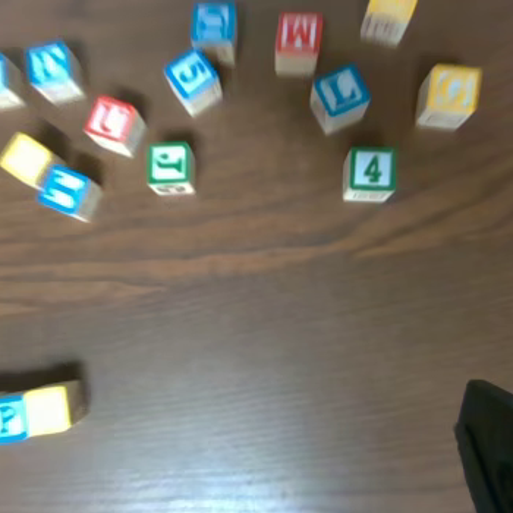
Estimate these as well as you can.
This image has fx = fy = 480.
The wooden cube located at <301, 24> is located 32.2 cm from the end effector's fingertips.
The block located at <340, 101> is located 28.8 cm from the end effector's fingertips.
The yellow-topped cube located at <27, 159> is located 31.2 cm from the end effector's fingertips.
